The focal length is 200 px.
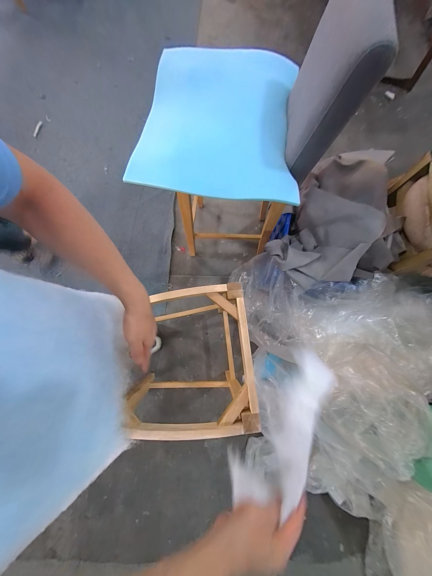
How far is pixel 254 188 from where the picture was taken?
1.868 feet

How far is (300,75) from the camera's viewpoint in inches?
24.62

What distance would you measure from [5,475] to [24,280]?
0.784ft

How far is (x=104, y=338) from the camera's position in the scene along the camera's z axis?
442 mm

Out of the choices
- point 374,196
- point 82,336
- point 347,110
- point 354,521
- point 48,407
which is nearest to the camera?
point 48,407

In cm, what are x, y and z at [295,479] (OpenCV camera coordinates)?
(13.6, 32.8, 34.1)

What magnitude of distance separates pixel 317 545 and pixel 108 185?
237.0 centimetres

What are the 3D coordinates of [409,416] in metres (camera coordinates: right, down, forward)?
(0.684, 0.454, 0.705)

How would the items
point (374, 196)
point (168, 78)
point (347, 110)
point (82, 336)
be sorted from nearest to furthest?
point (82, 336) → point (347, 110) → point (168, 78) → point (374, 196)

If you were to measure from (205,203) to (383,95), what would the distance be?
1.648 meters

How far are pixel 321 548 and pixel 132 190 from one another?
2.251 metres

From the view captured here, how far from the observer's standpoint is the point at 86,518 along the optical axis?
37.80 inches

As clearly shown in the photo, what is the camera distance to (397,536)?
2.905ft

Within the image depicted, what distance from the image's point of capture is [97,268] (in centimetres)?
35.2

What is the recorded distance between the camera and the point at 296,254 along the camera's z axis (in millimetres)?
862

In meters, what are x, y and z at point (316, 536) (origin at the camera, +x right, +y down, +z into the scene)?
(0.490, 1.208, 0.970)

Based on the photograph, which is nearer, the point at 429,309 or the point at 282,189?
the point at 282,189

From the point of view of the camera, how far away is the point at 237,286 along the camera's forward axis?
0.577 metres

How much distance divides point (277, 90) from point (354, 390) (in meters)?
1.157

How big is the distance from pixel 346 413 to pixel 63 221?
1092mm

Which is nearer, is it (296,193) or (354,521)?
(296,193)

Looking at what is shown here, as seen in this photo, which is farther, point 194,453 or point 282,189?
point 194,453

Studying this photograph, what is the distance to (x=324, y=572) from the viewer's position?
3.053 feet
